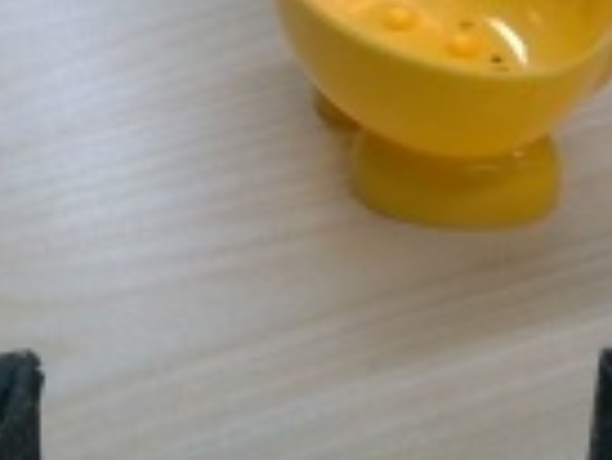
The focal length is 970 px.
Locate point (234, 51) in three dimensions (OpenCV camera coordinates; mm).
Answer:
(-23, -54, 307)

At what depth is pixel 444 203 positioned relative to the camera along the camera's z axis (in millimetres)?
235

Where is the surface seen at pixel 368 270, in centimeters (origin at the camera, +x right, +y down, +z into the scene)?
(1.4, 1.0, 22.9)

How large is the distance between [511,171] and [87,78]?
13.3 centimetres

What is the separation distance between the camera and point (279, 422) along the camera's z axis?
0.192 meters

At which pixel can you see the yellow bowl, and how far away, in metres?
(448,2), 0.260 metres

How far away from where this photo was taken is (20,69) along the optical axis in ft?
0.982

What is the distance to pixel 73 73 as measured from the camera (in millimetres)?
298

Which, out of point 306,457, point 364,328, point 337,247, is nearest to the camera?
point 306,457

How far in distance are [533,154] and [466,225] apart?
0.073 ft

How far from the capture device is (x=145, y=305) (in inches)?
8.60

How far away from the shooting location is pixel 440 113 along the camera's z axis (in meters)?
0.202

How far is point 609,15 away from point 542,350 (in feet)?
0.235

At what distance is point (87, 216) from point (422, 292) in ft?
0.283

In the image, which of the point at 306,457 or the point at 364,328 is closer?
the point at 306,457

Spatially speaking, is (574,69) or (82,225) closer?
(574,69)

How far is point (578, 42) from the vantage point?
0.228 metres

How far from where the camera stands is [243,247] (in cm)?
23.4
